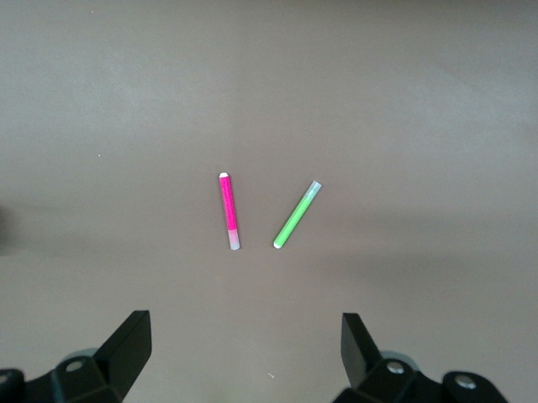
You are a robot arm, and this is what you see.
Input: Horizontal and vertical move so the jaws point at the pink pen near (223,178) (mm)?
Output: 65 mm left and 56 mm up, then it's aligned.
Input: Relative to the gripper, where exactly is the green pen near (313,191): left/right, above/below, ahead/behind (mm)?
Output: Go 85 mm right, 35 mm up and 387 mm forward.
Input: In the direction the gripper is pointing, how far off is the pink pen near (223,178) (mm)?
Output: 386 mm or so.
